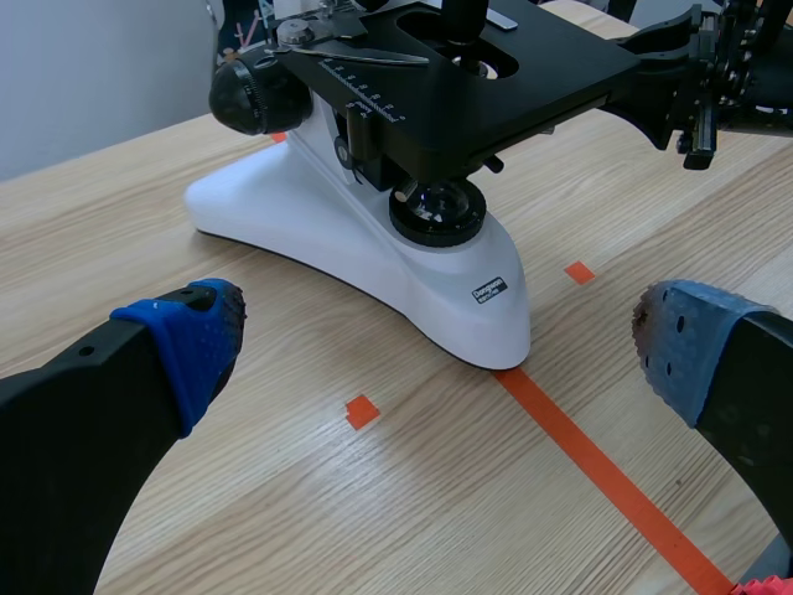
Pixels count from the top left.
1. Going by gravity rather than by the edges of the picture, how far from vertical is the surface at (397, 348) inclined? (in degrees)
90
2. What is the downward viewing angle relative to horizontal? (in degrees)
52
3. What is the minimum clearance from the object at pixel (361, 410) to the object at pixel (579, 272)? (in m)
0.198
